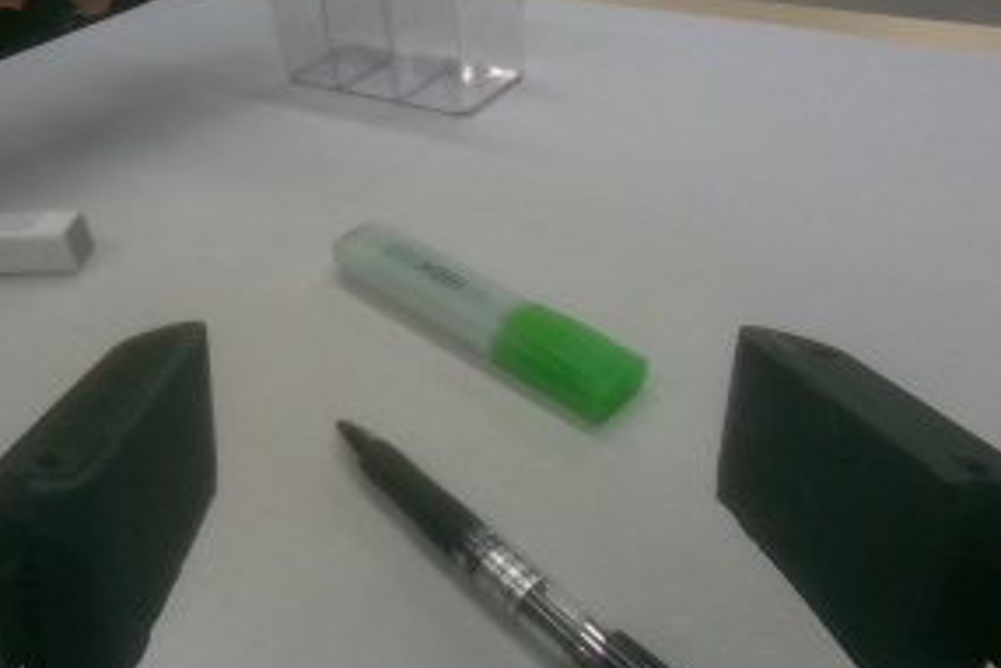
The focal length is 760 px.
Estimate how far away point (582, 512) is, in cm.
19.3
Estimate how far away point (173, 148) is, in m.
0.386
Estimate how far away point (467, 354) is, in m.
0.244
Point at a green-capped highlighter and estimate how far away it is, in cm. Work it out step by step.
Pixel: (530, 340)
Edges: (470, 347), (502, 289)
Size in pixels = √((502 - 470)² + (347 - 289)²) = 66 px
Actual size ≈ 2.1 cm
Depth = focal length × actual size / size in pixels = 760 × 2.1 / 66 = 24.2 cm
